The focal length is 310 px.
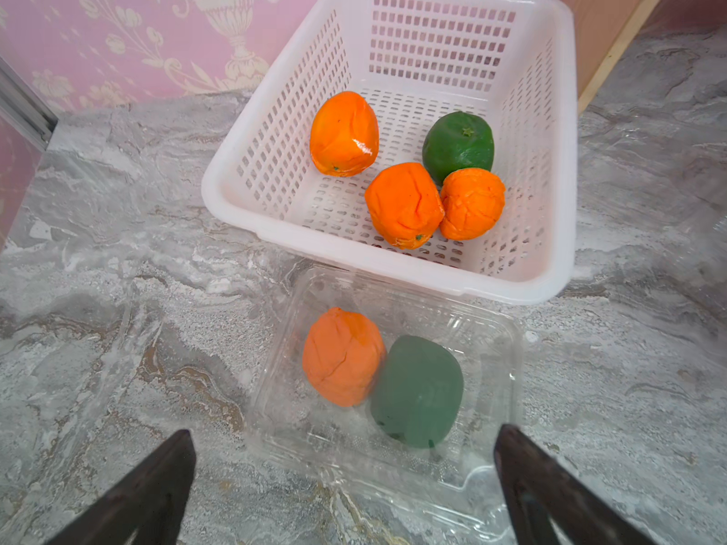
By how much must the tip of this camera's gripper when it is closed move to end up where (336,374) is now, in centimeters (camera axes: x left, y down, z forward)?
(1.5, 1.9, 12.1)

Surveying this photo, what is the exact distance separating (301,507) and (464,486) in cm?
12.3

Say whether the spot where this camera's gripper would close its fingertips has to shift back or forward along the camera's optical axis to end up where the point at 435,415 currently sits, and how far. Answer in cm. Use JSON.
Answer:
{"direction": "forward", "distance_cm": 10.8}

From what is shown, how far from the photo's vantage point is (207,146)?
0.39 metres

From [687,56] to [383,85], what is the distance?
44.1 centimetres

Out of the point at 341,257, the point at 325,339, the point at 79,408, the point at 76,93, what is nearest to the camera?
the point at 341,257

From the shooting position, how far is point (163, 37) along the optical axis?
0.39 meters

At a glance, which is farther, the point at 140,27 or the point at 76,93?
the point at 76,93

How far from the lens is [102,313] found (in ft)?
0.95

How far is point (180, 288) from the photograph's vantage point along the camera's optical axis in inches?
11.89

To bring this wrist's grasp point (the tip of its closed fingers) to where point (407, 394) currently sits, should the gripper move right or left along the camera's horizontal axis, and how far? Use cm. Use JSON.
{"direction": "right", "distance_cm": 3.4}

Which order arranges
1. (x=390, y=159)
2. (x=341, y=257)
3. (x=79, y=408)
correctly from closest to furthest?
(x=341, y=257)
(x=79, y=408)
(x=390, y=159)

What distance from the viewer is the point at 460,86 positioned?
1.339 ft

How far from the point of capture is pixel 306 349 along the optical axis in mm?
231

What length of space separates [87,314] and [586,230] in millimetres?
517

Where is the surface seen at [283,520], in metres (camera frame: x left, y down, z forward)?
(0.060, 0.171, 0.225)

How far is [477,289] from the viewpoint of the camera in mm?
190

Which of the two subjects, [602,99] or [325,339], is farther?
[602,99]

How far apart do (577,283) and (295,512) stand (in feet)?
1.02

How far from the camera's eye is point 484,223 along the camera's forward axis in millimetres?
277

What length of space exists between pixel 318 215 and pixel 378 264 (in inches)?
6.31

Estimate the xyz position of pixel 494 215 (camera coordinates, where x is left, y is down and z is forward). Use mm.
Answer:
(-114, -47, 276)

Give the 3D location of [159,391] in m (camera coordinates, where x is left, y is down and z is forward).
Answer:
(0.180, 0.098, 0.261)

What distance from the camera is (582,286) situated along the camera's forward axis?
1.010 ft

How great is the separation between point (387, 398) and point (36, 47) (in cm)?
58.9

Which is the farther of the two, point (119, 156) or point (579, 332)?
point (119, 156)

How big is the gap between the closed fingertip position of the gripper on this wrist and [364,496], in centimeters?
17.5
